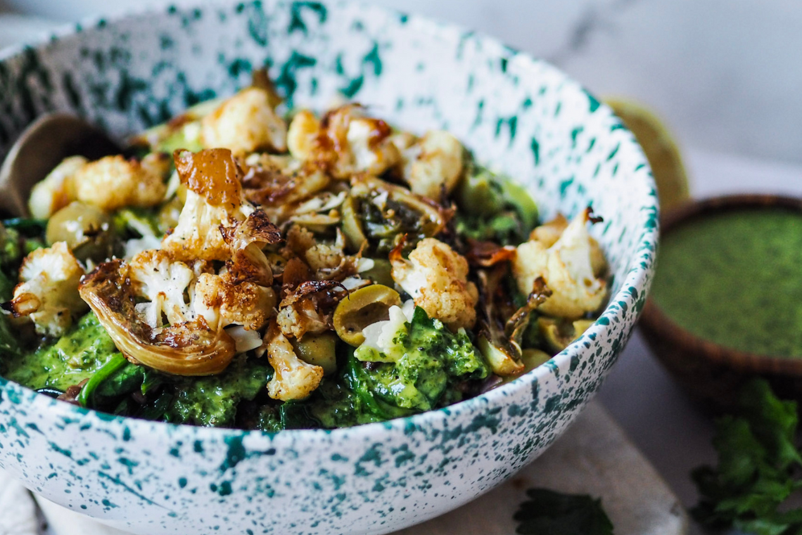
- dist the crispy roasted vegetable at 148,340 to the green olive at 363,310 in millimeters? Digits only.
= 57
